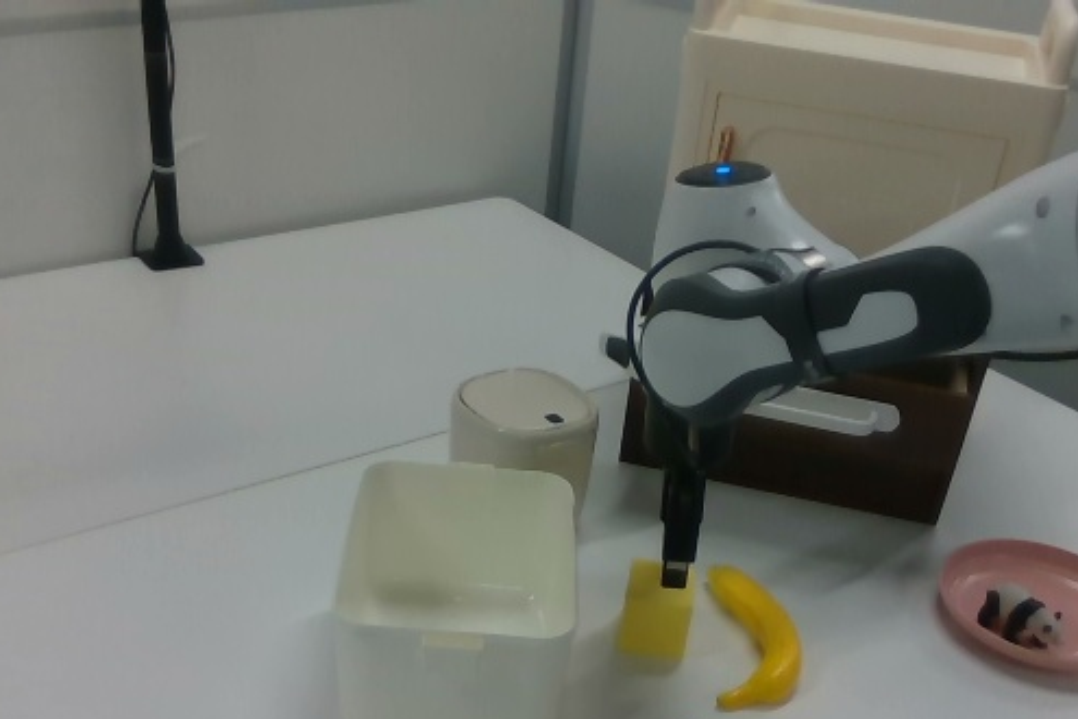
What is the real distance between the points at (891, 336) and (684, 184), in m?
0.243
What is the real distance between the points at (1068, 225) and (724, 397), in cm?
24.0
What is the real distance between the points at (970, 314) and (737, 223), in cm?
24.1
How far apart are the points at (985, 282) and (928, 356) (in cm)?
5.7
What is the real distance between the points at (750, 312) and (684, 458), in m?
0.243
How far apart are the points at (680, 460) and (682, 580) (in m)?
0.107
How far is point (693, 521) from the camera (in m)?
1.050
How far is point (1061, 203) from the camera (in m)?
0.706
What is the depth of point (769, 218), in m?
0.924
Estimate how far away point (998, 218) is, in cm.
72.9
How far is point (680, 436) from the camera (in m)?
1.045
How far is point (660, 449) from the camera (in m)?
1.062
